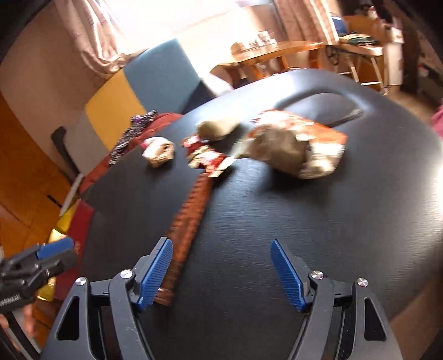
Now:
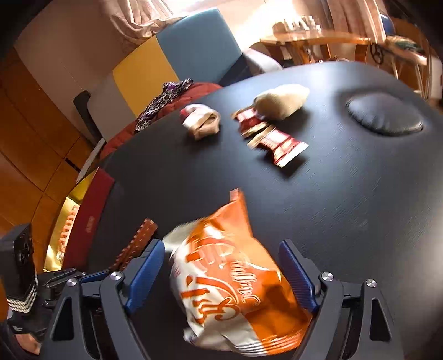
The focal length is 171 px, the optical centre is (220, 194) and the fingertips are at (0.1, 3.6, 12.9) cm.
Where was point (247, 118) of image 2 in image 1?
[192, 143]
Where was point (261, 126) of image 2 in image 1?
[203, 148]
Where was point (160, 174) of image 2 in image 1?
[130, 199]
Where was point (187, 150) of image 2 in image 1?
[149, 177]
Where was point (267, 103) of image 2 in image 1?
[205, 129]
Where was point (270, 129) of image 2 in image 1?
[208, 150]
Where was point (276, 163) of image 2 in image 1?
[209, 176]
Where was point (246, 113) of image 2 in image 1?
[192, 139]
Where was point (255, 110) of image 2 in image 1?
[199, 135]
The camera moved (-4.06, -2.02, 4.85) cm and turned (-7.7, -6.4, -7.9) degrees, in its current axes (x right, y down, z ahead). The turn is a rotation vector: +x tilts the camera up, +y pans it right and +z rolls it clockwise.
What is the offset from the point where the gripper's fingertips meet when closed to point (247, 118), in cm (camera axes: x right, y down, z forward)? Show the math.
In image 1: (192, 143)
Lens distortion: too large to triangulate
Depth by eye ≈ 22.3 cm
Right of the camera ≈ 3.8 cm
Down from the camera ≈ -10.7 cm
Offset = (right, down, depth) - fingertips = (3.8, -10.7, 22.3) - (0.1, 3.6, 12.9) = (3.7, -14.3, 9.4) cm
Would the fingertips close on that exact spot? no
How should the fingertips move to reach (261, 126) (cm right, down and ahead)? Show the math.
In image 1: (203, 148)
Lens distortion: too large to triangulate
Depth by eye ≈ 21.6 cm
Right of the camera ≈ 5.6 cm
Down from the camera ≈ -9.4 cm
Offset = (right, down, depth) - fingertips = (5.6, -9.4, 21.6) - (0.1, 3.6, 12.9) = (5.5, -13.0, 8.7) cm
Would the fingertips close on that exact spot? no
